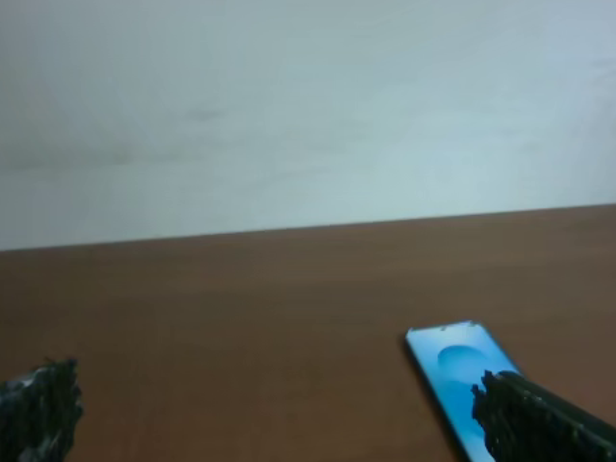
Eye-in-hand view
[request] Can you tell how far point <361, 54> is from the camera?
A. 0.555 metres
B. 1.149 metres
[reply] A
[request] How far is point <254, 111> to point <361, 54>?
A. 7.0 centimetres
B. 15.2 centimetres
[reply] B
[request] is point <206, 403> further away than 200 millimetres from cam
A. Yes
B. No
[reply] A
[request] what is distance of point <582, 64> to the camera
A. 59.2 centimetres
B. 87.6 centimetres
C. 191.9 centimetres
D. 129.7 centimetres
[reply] A
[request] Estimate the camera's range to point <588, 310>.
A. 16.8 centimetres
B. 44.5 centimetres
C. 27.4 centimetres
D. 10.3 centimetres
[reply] B
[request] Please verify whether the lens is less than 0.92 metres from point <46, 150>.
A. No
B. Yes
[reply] B
